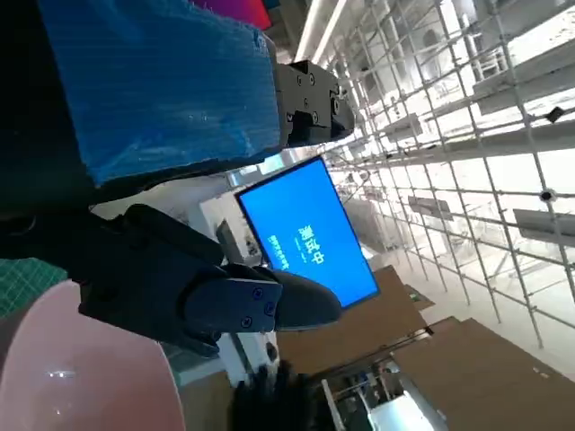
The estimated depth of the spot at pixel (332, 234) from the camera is 4 feet.
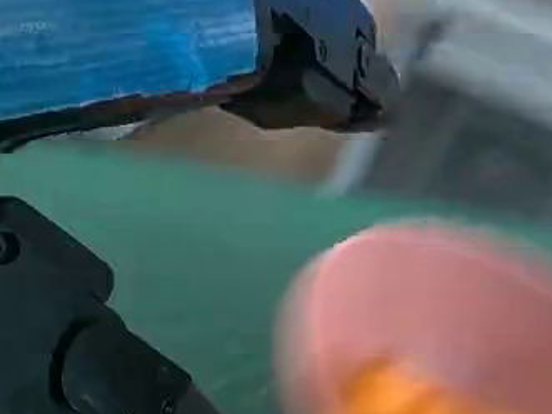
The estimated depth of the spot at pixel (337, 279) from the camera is 1 foot.
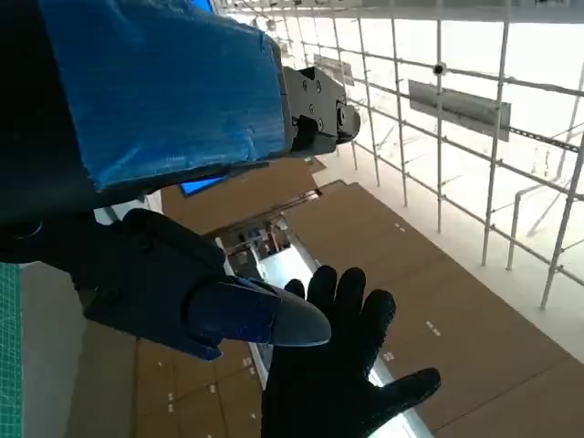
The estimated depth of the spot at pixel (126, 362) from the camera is 8 feet.
